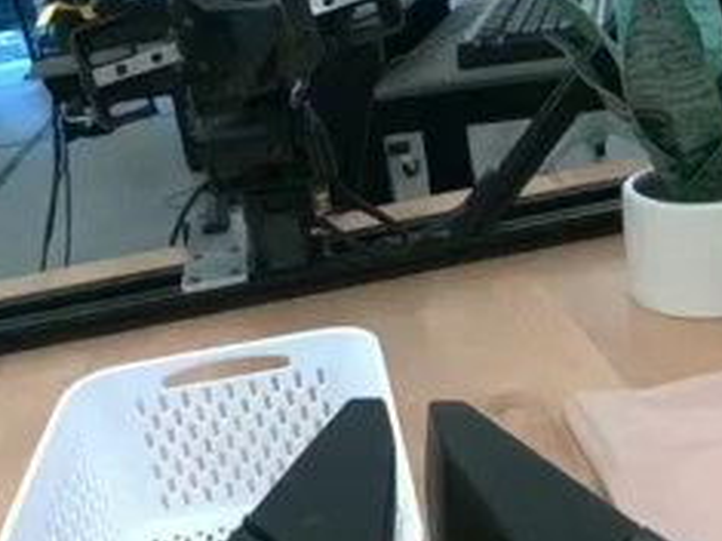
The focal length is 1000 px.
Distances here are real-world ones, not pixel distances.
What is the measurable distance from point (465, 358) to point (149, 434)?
217 mm

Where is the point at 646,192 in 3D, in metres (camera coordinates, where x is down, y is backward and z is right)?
(-0.050, -0.651, 0.184)

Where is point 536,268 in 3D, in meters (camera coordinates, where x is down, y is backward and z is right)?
(-0.001, -0.728, 0.127)

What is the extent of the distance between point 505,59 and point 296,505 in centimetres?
104.2

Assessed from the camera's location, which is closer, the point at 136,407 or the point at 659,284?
the point at 136,407

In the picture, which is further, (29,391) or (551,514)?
(29,391)

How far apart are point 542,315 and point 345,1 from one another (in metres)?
0.237

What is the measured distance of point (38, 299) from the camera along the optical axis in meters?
0.810

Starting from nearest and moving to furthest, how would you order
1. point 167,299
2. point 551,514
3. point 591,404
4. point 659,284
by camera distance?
1. point 551,514
2. point 591,404
3. point 659,284
4. point 167,299

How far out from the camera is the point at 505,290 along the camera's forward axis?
0.703 m

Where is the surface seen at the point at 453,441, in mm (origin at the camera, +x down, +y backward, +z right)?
(16, -94, 9)

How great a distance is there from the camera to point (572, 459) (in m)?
0.497

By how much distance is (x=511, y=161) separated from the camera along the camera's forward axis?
0.755 metres

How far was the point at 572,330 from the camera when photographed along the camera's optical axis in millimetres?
625

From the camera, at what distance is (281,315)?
28.65 inches

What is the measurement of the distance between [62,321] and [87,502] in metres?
0.340

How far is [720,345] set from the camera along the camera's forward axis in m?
0.577

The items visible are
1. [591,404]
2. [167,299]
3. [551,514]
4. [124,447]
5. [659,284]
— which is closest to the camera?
[551,514]

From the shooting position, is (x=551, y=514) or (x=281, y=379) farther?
(x=281, y=379)

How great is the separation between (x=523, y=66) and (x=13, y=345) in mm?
606

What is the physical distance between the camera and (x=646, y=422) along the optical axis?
505 mm

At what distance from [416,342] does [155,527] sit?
0.741 feet

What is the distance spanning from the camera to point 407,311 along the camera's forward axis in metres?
0.698
